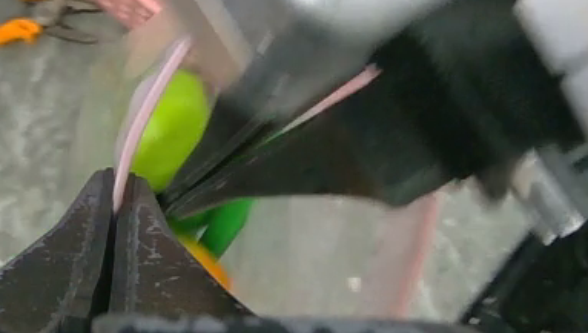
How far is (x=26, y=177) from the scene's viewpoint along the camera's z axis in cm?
44.4

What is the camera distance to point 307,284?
19.69 inches

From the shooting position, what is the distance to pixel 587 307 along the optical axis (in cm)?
55.6

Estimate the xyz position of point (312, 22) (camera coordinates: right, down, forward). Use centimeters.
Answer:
(0.2, -1.4, 6.4)

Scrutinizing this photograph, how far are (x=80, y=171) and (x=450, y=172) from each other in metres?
0.369

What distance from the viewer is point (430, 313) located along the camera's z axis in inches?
20.79

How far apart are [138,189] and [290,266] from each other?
14.89 inches

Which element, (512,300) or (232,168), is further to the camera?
(512,300)

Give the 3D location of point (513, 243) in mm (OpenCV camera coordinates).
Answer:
(163, 57, 561)

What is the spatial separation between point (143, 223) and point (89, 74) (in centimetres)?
39.1

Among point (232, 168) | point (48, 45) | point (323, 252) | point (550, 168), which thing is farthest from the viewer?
point (323, 252)

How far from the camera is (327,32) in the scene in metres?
0.066

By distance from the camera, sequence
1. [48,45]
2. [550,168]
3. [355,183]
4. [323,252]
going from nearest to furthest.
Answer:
[550,168]
[355,183]
[48,45]
[323,252]

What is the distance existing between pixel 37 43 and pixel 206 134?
32.9 centimetres

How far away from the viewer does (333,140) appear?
150mm

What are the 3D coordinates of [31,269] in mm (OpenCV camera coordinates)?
(-35, 14, 86)

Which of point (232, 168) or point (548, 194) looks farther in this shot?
point (232, 168)

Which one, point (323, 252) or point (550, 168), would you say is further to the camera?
point (323, 252)

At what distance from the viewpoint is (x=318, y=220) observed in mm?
511

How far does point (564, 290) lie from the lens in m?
0.553

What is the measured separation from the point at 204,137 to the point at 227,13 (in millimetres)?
115

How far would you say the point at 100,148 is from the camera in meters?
0.464

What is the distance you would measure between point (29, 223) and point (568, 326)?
1.320ft
